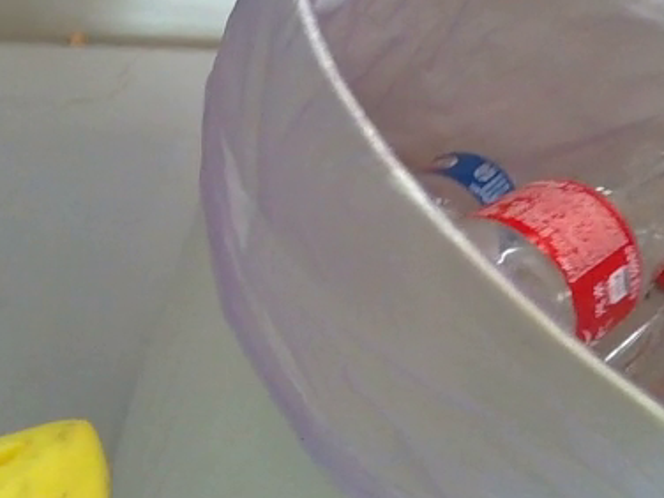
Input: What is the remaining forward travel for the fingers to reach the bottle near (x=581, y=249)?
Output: It's 12.3 cm.
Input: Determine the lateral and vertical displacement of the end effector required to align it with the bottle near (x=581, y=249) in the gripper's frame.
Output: Shift 5.7 cm to the right and 3.9 cm down.
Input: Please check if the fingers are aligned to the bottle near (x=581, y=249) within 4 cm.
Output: No.
